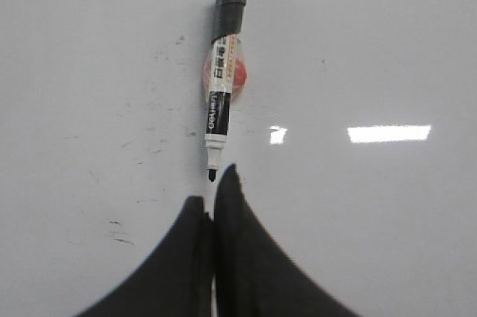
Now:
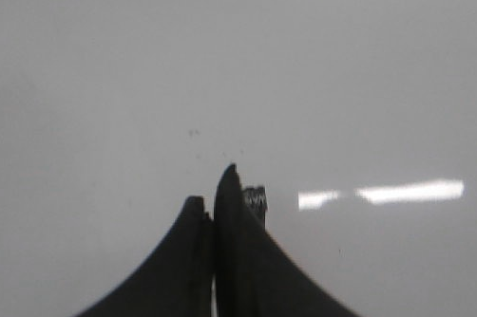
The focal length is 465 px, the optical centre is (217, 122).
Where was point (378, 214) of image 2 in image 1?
[373, 19]
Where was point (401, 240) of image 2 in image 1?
[394, 49]
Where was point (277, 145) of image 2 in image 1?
out of view
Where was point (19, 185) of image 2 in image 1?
out of view
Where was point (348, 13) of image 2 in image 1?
out of view
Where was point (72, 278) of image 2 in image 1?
[14, 71]
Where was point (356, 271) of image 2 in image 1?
[340, 80]
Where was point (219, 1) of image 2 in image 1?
out of view
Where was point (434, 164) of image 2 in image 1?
out of view
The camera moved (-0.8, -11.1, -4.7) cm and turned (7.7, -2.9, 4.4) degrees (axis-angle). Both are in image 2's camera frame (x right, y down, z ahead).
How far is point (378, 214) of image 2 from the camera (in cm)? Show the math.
Same point in image 1: (373, 19)
Lens distortion: small
Without the rotation = (373, 19) rotated by (-7.7, 2.9, -4.4) degrees = (390, 69)
Shift in y = 69 - 214 = -145 px
Pixels from centre = 69 - 122 = -53 px
Depth = (focal length × move down - pixels from centre × move ahead) / shift = (465 × (-11.1) - (-53) × (-4.7)) / (-145) = (-5161.5 - 249.1) / (-145) = -5410.6 / (-145) = 37.3 cm
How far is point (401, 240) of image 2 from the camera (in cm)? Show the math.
Same point in image 1: (394, 49)
Lens distortion: small
Without the rotation = (394, 49) rotated by (-7.7, 2.9, -4.4) degrees = (415, 97)
Shift in y = 97 - 240 = -143 px
Pixels from centre = 97 - 122 = -25 px
Depth = (focal length × move down - pixels from centre × move ahead) / shift = (465 × (-11.1) - (-25) × (-4.7)) / (-143) = (-5161.5 - 117.5) / (-143) = -5279 / (-143) = 36.9 cm
